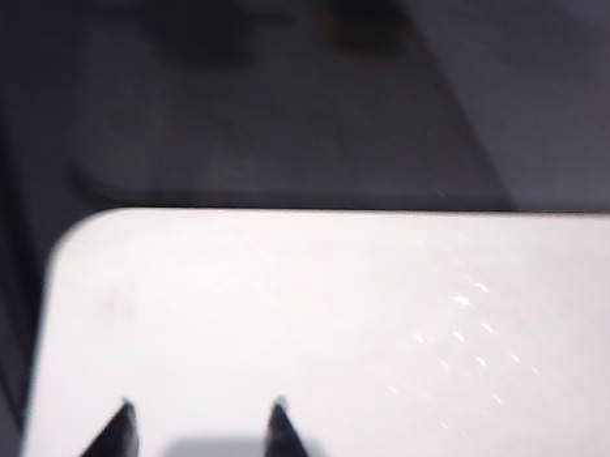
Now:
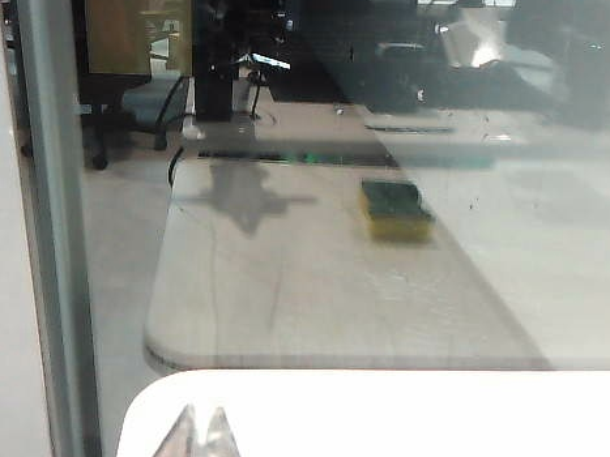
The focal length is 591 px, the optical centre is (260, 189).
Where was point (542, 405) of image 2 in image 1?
[503, 254]
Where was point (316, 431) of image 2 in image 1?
[266, 284]
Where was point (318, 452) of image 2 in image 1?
[266, 308]
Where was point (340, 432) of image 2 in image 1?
[291, 286]
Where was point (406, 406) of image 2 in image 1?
[363, 255]
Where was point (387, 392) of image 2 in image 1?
[344, 238]
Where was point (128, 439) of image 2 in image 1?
[55, 294]
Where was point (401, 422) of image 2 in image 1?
[357, 273]
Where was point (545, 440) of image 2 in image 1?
[502, 294]
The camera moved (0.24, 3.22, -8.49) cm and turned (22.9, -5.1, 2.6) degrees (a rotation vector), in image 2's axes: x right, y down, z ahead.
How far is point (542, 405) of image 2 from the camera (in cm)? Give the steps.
Match in image 1: (503, 254)
Lens distortion: small
Corrected for the turn = (503, 254) rotated by (-22.9, 5.1, -2.6) degrees = (616, 513)
Disparity in y = 513 - 405 = 108 px
Pixels from centre = 513 - 189 = 324 px
Depth = (focal length * move down - pixels from centre * move ahead) / disparity = (591 * 3.22 - 324 * (-8.49)) / 108 = (1903.02 - (-2750.76)) / 108 = 4653.78 / 108 = 43.1 cm
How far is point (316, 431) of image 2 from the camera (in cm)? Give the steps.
Match in image 1: (266, 284)
Lens distortion: small
Corrected for the turn = (266, 284) rotated by (-22.9, 5.1, -2.6) degrees = (336, 558)
Disparity in y = 558 - 431 = 127 px
Pixels from centre = 558 - 189 = 369 px
Depth = (focal length * move down - pixels from centre * move ahead) / disparity = (591 * 3.22 - 369 * (-8.49)) / 127 = (1903.02 - (-3132.81)) / 127 = 5035.83 / 127 = 39.7 cm
